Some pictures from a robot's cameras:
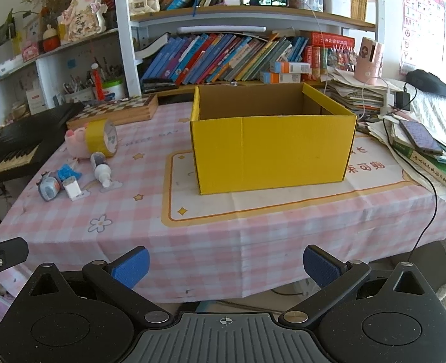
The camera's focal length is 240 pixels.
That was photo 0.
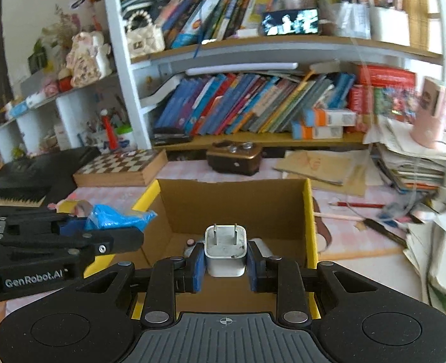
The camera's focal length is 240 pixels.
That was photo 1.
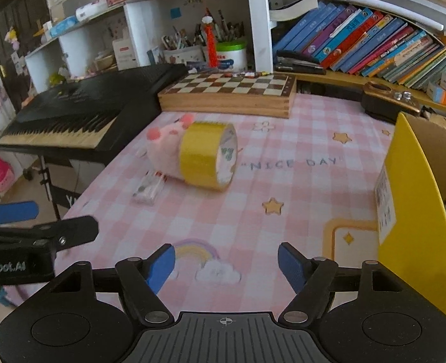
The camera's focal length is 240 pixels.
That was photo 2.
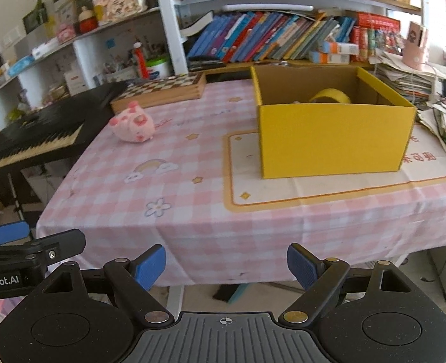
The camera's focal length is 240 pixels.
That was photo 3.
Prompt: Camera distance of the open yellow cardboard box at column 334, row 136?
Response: 292 millimeters

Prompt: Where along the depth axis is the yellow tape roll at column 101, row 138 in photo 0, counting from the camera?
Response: 431 millimeters

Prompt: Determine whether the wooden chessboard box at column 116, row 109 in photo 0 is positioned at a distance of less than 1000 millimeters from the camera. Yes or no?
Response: Yes

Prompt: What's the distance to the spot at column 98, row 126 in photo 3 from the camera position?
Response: 619 millimeters

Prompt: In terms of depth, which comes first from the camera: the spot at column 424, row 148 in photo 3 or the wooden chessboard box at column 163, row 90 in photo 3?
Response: The spot at column 424, row 148 in photo 3

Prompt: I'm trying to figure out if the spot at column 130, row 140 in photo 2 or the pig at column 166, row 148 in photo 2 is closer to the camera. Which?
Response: The pig at column 166, row 148 in photo 2

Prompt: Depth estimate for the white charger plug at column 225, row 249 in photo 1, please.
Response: 131 millimeters

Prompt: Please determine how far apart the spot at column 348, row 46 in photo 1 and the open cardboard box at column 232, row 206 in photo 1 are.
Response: 505 millimeters

